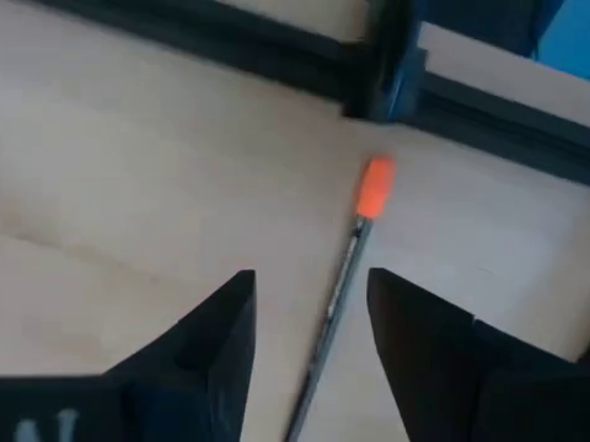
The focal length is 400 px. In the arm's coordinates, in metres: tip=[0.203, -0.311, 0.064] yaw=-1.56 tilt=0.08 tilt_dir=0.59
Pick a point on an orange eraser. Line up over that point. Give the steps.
Orange eraser: at (380, 171)
Going straight down, the gripper lands at: (307, 216)
Error right in the picture ~ 0.029 m
Error up in the picture ~ 0.022 m
Picture right, in the arm's axes = (cos(yaw), sin(yaw)) = (cos(-1.56), sin(-1.56)) = (0.011, -1.000)
Picture up, in the arm's axes = (-sin(yaw), cos(yaw)) = (1.000, 0.011)
Move = error right * picture right + error up * picture up = 0.029 * (0.011, -1.000) + 0.022 * (1.000, 0.011) = (0.022, -0.029) m
Goal = tip + move = (0.203, -0.311) + (0.022, -0.029) = (0.225, -0.340) m
Length of the move = sqrt(0.022**2 + (-0.029)**2) = 0.036 m
Lined up already (within 0.02 m)? 0.036 >= 0.02, so no
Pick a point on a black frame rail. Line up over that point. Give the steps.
Black frame rail: at (366, 74)
Going straight down, the gripper lands at: (307, 216)
Error right in the picture ~ 0.018 m
Error up in the picture ~ 0.058 m
Picture right, in the arm's axes = (cos(yaw), sin(yaw)) = (cos(-1.56), sin(-1.56)) = (0.011, -1.000)
Picture up, in the arm's axes = (-sin(yaw), cos(yaw)) = (1.000, 0.011)
Move = error right * picture right + error up * picture up = 0.018 * (0.011, -1.000) + 0.058 * (1.000, 0.011) = (0.058, -0.017) m
Goal = tip + move = (0.203, -0.311) + (0.058, -0.017) = (0.261, -0.328) m
Length of the move = sqrt(0.058**2 + (-0.017)**2) = 0.060 m
Lined up already (within 0.02 m)? 0.060 >= 0.02, so no
